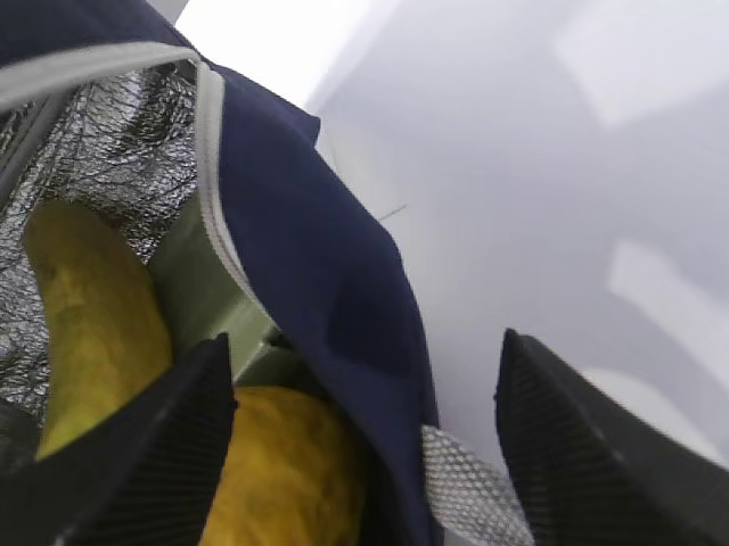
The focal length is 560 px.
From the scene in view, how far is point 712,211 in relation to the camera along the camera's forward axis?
0.558 feet

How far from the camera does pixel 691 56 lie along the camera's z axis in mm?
186

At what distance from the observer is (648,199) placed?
18.4 cm

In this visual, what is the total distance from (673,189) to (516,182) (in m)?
0.055

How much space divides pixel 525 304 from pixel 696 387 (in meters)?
0.058

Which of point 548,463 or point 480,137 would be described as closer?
point 548,463

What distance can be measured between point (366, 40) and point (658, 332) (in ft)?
0.725

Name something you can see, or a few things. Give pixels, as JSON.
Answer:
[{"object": "lunch box", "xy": [201, 284]}, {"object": "banana", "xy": [96, 319]}, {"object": "pear", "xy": [285, 466]}]

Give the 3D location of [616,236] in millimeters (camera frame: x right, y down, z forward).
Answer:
(83, -5, 188)

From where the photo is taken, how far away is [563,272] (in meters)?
0.195

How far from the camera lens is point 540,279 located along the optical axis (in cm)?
19.9

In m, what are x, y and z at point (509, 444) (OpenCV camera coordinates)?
(0.028, 0.038, 0.111)

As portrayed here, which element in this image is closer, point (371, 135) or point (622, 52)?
point (622, 52)

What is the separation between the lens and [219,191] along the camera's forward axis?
12.7cm

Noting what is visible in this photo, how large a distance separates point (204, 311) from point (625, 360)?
0.148m

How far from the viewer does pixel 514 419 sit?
108 millimetres

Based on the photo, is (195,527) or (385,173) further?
(385,173)

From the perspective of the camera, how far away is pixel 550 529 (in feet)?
0.303
